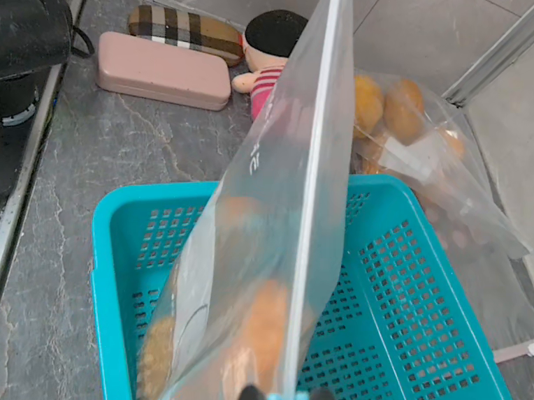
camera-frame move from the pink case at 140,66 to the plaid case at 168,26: 0.019 meters right, 0.057 meters up and 0.052 meters forward
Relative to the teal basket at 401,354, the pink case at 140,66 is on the left in the image.
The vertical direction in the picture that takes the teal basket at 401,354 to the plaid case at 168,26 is up.
